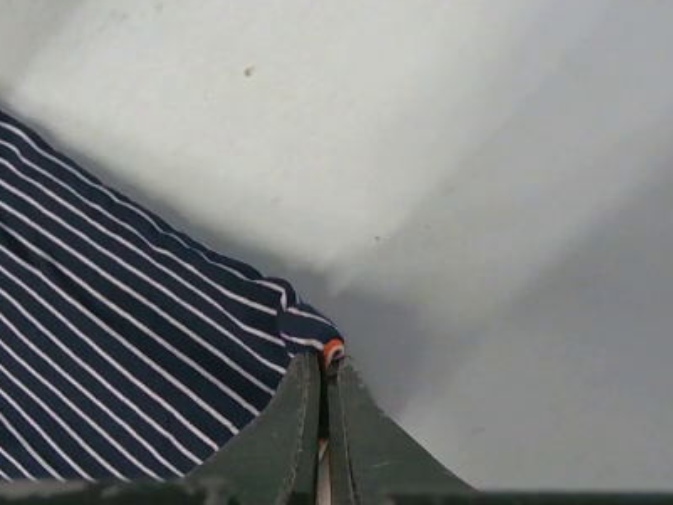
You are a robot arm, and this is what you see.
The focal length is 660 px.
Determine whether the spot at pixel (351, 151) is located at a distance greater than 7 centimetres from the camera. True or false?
True
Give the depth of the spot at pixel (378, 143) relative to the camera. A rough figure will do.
17 centimetres
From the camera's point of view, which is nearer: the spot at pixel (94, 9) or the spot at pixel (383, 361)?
The spot at pixel (383, 361)
